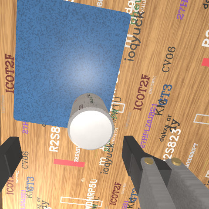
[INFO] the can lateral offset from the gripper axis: 0.019 meters right
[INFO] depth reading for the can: 0.221 meters
